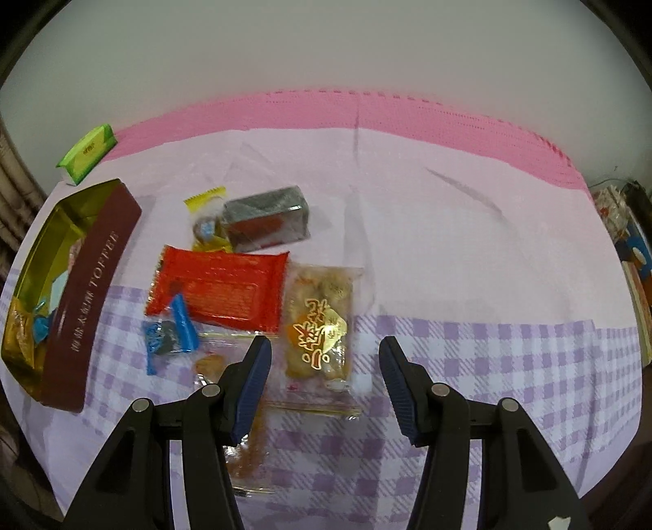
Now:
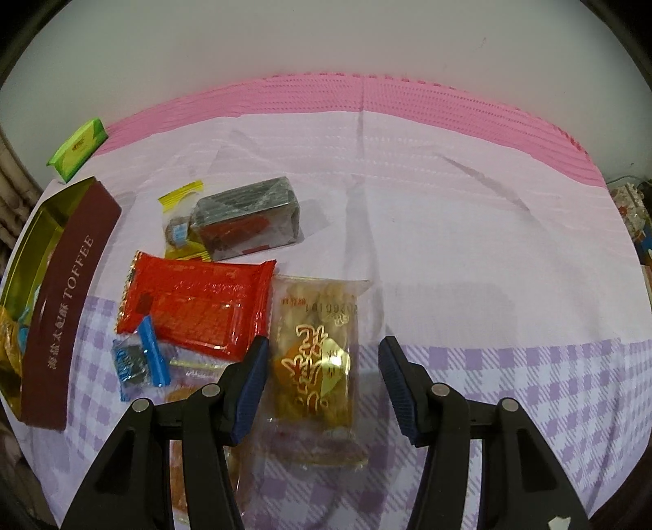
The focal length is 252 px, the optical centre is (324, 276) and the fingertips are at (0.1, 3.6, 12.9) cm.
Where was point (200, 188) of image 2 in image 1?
[222, 193]
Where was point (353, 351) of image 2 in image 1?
[350, 319]
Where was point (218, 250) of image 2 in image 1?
[240, 243]
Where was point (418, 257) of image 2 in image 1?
[404, 251]
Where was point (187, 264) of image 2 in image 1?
[214, 255]
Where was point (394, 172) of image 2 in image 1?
[384, 182]
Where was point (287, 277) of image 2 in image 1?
[298, 264]
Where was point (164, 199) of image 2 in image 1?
[189, 201]
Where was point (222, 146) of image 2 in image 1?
[234, 157]
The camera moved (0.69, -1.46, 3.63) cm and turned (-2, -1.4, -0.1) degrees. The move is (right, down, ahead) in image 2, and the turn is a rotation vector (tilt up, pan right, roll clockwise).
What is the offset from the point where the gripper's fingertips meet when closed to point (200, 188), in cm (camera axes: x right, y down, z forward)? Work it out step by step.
Same point in image 1: (222, 193)
Lens distortion: too large to triangulate
Depth by eye ≈ 15.1 cm
Right of the camera ≈ -8.5 cm
Down from the camera ≈ -6.1 cm
From the fingertips = (right, down, depth) - fingertips = (-8.5, -6.1, 15.1) - (0.1, 3.6, 12.9) = (-8.6, -9.7, 2.2) cm
Between the fingers? no
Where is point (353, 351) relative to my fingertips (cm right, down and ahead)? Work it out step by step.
Same point in image 1: (350, 319)
Lens distortion: small
With the camera's turn undone = (350, 319) rotated by (2, 1.4, 0.1) degrees = (356, 310)
Parallax in y = 310 - 351 = -41 px
Pixels from centre = 310 - 276 = 34 px
Depth = (focal length × move down - pixels from centre × move ahead) / parallax = (252 × (-1.46) - 34 × 3.63) / (-41) = (-367.92 - 123.42) / (-41) = -491.34 / (-41) = 12.0 cm
Right of the camera ≈ 1.5 cm
Down from the camera ≈ 3.7 cm
From the fingertips = (right, down, depth) - fingertips = (1.5, 3.7, 12.0) - (0.1, 3.6, 12.9) = (1.4, 0.1, -0.9) cm
Between the fingers? yes
